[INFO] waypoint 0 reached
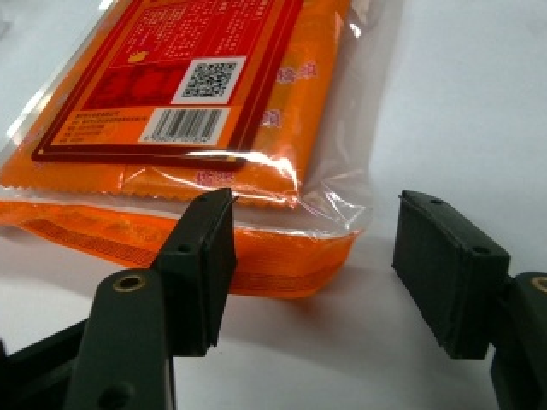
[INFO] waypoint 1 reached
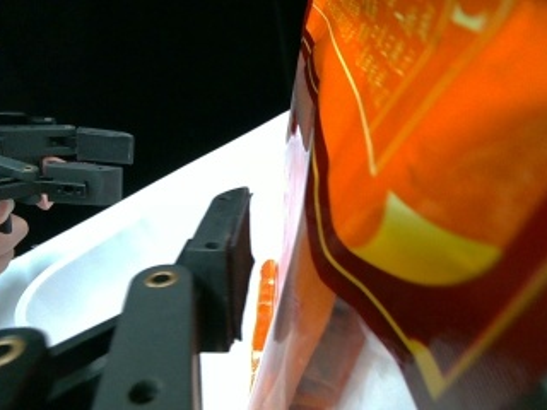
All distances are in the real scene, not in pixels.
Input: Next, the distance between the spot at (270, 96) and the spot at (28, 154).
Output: About 1.120 meters
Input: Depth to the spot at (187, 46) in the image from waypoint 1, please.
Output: About 1.070 meters
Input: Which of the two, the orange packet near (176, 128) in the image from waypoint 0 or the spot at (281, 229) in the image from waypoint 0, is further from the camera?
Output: The orange packet near (176, 128) in the image from waypoint 0
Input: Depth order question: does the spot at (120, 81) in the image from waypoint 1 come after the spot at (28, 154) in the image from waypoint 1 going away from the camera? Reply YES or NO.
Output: YES
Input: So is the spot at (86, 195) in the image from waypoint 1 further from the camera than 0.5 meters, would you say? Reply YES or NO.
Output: NO
